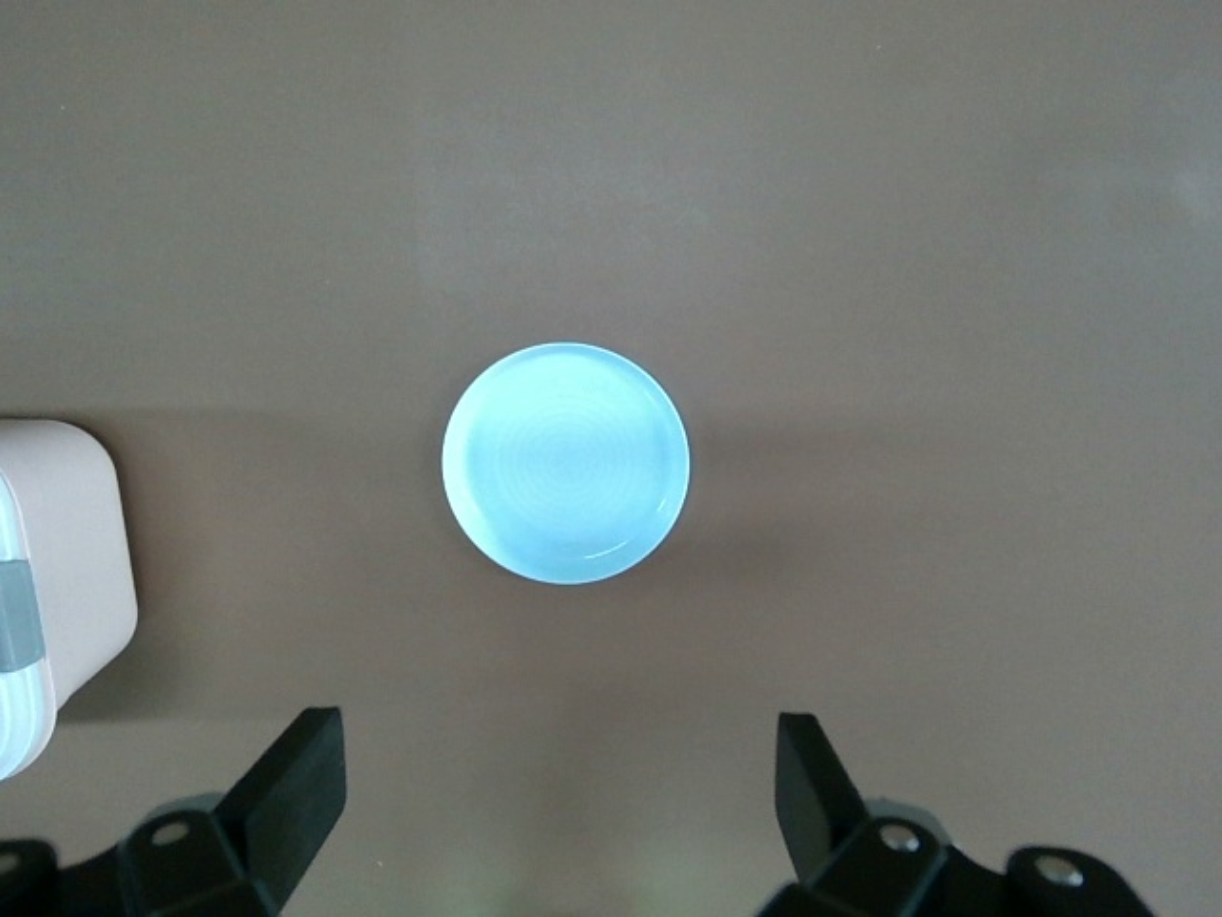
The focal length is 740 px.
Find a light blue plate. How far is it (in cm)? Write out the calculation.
Location: (566, 463)
Opposite edges: (442, 463), (690, 463)
Span in pixels = 690 - 442 = 248 px
True span ≈ 18.5 cm
Distance = focal length * true span / span in pixels = 740 * 18.5 / 248 = 55.2 cm
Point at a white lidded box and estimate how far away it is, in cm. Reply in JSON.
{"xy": [58, 554], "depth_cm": 47.0}
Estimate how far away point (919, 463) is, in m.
0.571
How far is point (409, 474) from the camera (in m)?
0.570
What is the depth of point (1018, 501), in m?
0.578
